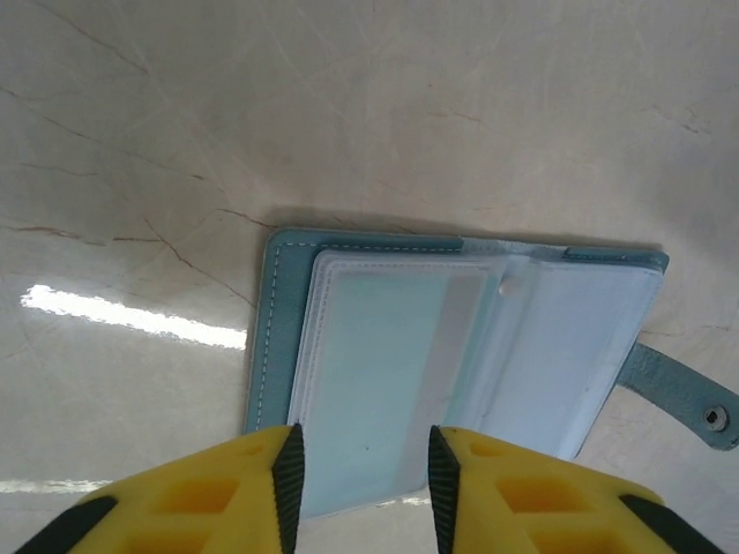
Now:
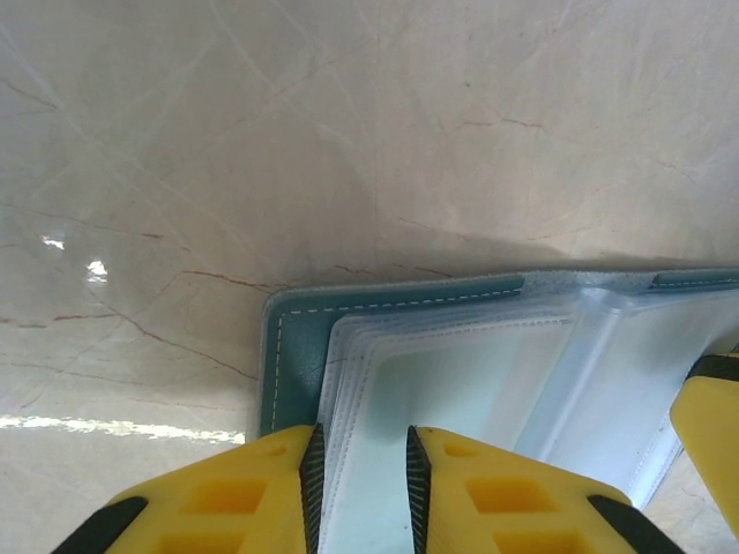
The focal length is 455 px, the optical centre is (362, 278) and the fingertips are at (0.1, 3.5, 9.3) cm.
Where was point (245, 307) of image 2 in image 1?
[258, 243]
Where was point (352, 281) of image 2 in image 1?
[340, 227]
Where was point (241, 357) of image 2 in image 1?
[250, 287]
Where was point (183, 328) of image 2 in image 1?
[209, 257]
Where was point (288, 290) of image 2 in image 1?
[289, 229]
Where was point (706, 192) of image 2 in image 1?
[601, 184]
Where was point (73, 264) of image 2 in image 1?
[136, 195]
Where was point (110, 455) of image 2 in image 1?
[134, 370]
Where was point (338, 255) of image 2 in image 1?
[333, 207]
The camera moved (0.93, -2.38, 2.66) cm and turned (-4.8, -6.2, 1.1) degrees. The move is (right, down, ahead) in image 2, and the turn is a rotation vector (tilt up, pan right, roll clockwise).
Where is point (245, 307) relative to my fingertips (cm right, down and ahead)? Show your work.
Same point in image 1: (258, 243)
Lens distortion: small
Corrected for the turn = (258, 243) rotated by (4.8, 6.2, -1.1) degrees = (307, 207)
Shift in y = 207 - 307 = -100 px
Pixels from centre = 207 - 278 = -71 px
Depth = (focal length * move down - pixels from centre * move ahead) / shift = (455 * (-2.38) - (-71) * 2.66) / (-100) = (-1082.9 - (-188.86)) / (-100) = -894.04 / (-100) = 8.9 cm
Right of the camera = (x - centre x) * depth / focal length = (245 - 362) * 8.9 / 455 = -2.3 cm
Down from the camera = (y - centre y) * depth / focal length = (307 - 278) * 8.9 / 455 = 0.6 cm
Offset = (right, down, depth) - fingertips = (-2.3, 0.6, 8.9) - (0.1, 3.5, 9.3) = (-2.4, -2.9, -0.4) cm
Would the fingertips close on that exact spot? no
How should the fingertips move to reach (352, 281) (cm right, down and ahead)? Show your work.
Same point in image 1: (340, 227)
Lens distortion: small
Corrected for the turn = (340, 227) rotated by (4.8, 6.2, -1.1) degrees = (388, 188)
Shift in y = 188 - 281 = -93 px
Pixels from centre = 188 - 278 = -90 px
Depth = (focal length * move down - pixels from centre * move ahead) / shift = (455 * (-2.38) - (-90) * 2.66) / (-93) = (-1082.9 - (-239.4)) / (-93) = -843.5 / (-93) = 9.1 cm
Right of the camera = (x - centre x) * depth / focal length = (352 - 362) * 9.1 / 455 = -0.2 cm
Down from the camera = (y - centre y) * depth / focal length = (281 - 278) * 9.1 / 455 = 0.1 cm
Offset = (right, down, depth) - fingertips = (-0.2, 0.1, 9.1) - (0.1, 3.5, 9.3) = (-0.3, -3.4, -0.2) cm
Would the fingertips close on that exact spot? no
